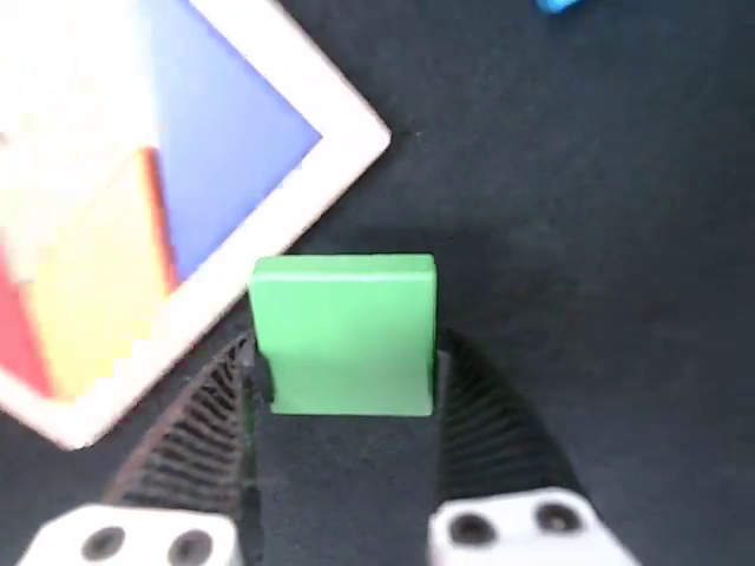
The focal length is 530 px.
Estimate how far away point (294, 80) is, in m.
0.11
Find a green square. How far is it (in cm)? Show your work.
Position in the image: (345, 323)
Endpoints: (257, 335), (434, 335)
Apparent span = 434 - 257 = 177 px
Actual span ≈ 3.8 cm
Depth = focal length * actual span / apparent span = 530 * 3.8 / 177 = 11.4 cm
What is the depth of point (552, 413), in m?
0.15
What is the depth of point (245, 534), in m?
0.08
